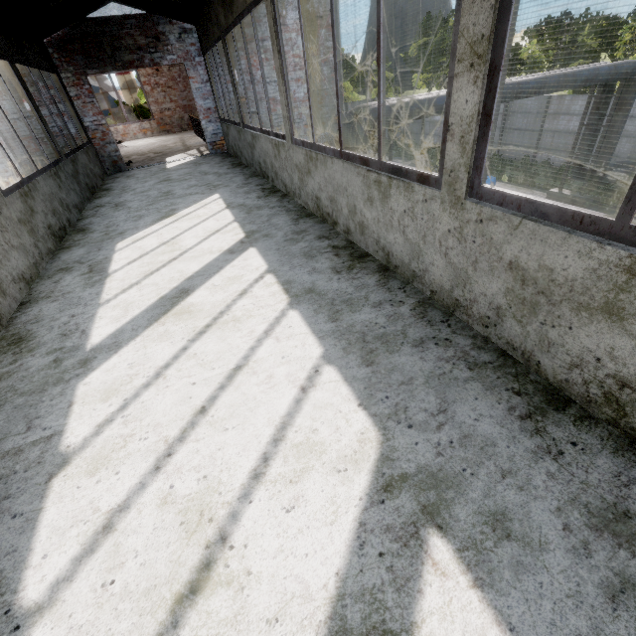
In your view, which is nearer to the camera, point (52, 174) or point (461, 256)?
point (461, 256)

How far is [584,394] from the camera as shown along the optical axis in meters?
1.58

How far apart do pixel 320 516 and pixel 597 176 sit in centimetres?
1907

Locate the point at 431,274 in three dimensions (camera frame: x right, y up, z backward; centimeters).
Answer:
(86, 33, -240)

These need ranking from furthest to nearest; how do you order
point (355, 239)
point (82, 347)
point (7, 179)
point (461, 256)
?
1. point (7, 179)
2. point (355, 239)
3. point (82, 347)
4. point (461, 256)

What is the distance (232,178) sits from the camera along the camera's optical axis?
6746 millimetres

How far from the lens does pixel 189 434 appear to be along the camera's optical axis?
68.9 inches

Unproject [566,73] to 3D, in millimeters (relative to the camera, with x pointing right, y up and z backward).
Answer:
(8336, 8203, -10648)

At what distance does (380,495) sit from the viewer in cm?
139

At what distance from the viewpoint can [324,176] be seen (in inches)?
144

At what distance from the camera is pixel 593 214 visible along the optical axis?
1320 millimetres

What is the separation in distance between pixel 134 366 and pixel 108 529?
1.11m

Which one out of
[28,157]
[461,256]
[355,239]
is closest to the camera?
[461,256]

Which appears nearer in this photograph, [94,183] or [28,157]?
[28,157]

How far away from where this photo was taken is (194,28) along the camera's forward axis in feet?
26.7

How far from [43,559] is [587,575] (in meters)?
2.11

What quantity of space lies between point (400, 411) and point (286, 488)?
698 mm

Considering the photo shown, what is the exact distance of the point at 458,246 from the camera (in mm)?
2051

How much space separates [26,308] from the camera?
3150mm

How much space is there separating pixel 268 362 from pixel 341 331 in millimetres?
563

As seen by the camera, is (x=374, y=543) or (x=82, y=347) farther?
(x=82, y=347)

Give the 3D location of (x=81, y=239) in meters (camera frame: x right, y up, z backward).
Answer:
(-3.45, 1.14, -4.64)

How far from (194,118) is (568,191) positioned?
56.2 ft
